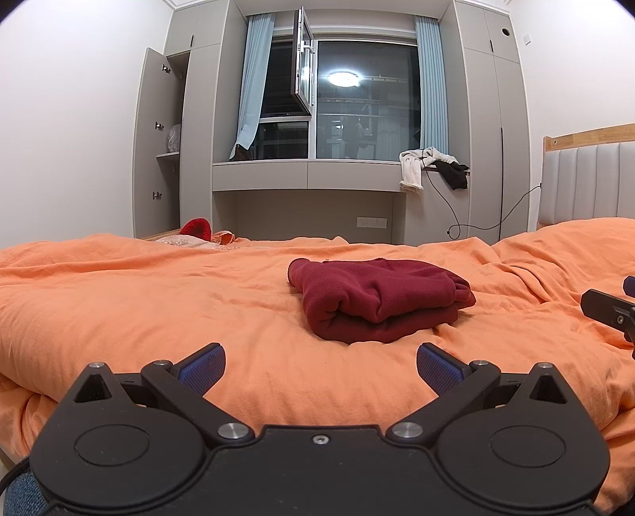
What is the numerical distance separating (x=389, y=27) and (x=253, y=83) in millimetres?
1447

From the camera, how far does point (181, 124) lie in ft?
6.820

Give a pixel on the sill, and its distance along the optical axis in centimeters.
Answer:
(372, 162), 189.9 centimeters

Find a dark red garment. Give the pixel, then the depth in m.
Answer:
[377,298], 0.331 m

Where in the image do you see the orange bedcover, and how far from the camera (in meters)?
(139, 310), 0.289 meters

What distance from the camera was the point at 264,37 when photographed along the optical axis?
204.7cm

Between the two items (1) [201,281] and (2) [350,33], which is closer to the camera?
(1) [201,281]

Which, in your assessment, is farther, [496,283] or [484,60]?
[484,60]

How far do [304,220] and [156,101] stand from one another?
167.7 centimetres

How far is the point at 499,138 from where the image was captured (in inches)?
68.93

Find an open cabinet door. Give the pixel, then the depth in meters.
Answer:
(157, 139), 1.947 meters

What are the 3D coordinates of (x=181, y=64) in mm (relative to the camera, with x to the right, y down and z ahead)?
(-1265, -1866, 1889)

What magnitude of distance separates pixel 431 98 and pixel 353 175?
3.790ft

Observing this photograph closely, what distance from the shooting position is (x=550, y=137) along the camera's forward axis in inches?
49.66

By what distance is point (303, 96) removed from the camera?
6.770 feet

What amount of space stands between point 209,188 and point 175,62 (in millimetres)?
1322

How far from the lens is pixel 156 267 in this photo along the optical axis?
0.579 meters

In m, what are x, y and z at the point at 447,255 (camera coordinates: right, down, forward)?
(0.317, -0.054, 0.726)

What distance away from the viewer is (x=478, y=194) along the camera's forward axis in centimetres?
185.6

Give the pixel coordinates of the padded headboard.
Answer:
(587,183)

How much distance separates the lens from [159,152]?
6.604 ft
